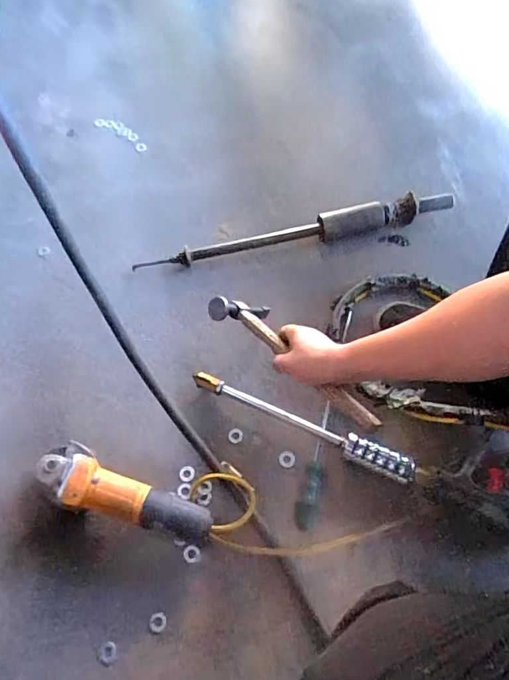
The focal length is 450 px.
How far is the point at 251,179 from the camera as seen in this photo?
103.6 centimetres

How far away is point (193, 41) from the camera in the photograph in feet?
4.374

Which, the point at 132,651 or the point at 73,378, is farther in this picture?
the point at 73,378

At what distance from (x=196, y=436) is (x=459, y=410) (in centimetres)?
38.8

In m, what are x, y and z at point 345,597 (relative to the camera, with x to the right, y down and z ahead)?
(0.127, 0.361, 0.630)

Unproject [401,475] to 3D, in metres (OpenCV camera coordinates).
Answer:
(0.215, 0.200, 0.663)

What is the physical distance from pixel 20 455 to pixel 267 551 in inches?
16.43

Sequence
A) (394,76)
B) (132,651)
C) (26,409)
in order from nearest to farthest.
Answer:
(132,651)
(26,409)
(394,76)

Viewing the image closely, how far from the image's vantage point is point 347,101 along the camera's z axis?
1.218 meters

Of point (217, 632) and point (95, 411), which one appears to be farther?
point (95, 411)

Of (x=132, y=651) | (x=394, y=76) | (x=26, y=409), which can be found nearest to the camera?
(x=132, y=651)

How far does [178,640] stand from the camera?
609 mm

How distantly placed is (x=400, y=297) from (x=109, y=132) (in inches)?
30.24

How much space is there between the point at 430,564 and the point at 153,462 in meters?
0.441

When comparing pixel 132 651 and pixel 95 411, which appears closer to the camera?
pixel 132 651

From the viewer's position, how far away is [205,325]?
2.751 feet

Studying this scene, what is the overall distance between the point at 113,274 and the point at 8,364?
0.246 m

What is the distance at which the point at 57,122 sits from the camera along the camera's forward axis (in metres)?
1.069

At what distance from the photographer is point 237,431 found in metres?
0.726

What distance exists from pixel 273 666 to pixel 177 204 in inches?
33.48

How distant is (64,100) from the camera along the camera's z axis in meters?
1.167

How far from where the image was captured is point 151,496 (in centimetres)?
62.3

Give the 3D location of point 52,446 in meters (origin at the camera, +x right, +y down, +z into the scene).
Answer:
(-0.327, 0.173, 0.724)
